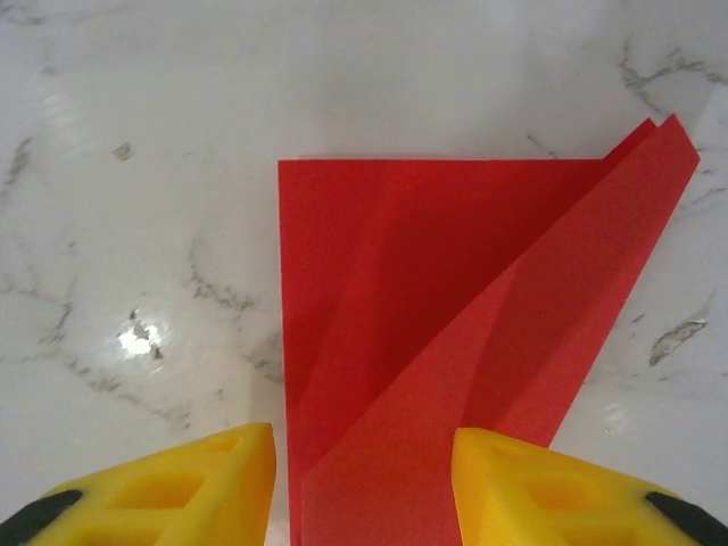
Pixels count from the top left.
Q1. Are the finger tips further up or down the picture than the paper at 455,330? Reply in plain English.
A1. The finger tips are further down in the picture.

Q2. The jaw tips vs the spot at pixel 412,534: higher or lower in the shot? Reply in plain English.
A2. In the shot, the jaw tips appear higher than the spot at pixel 412,534.

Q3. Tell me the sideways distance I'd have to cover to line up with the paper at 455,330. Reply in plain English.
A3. The left-right offset of the paper at 455,330 with respect to the end effector is 0.018 m right.

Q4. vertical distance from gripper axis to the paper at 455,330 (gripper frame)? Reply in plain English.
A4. Relative to where the jaws point in the wrist view, the paper at 455,330 is 0.023 m up.

